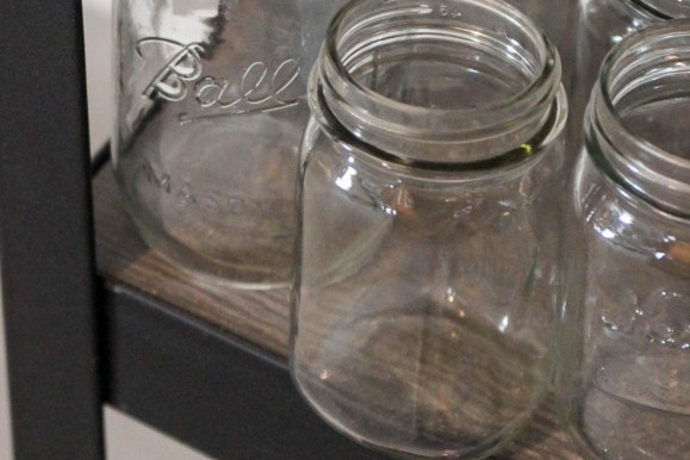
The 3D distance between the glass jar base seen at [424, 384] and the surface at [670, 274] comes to 86 mm.
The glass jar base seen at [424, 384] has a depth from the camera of 669 mm.
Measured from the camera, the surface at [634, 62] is 632 mm away.
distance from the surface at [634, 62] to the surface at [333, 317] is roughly 125 mm
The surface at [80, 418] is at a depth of 712 mm.
